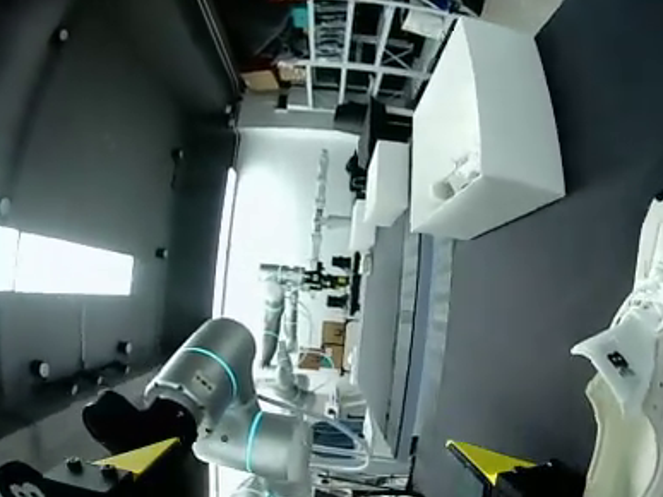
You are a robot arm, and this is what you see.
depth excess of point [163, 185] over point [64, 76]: 227 cm
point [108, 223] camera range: 335 cm
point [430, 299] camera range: 105 cm
